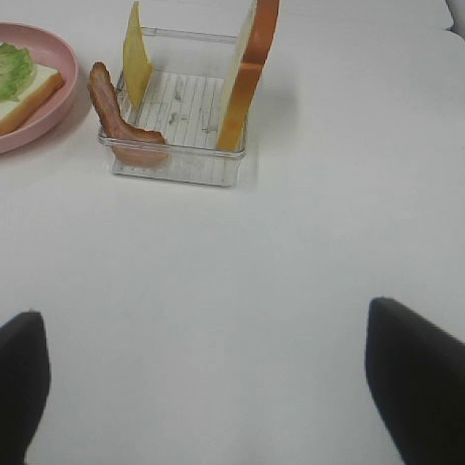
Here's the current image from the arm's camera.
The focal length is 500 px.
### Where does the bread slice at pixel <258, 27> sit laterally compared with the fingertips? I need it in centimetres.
Right: 5.6 cm.

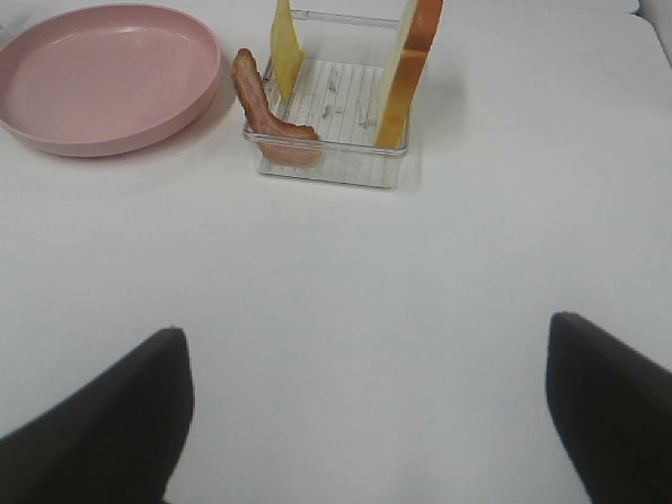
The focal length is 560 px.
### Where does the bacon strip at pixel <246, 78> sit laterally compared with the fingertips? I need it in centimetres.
Left: 8.1 cm.

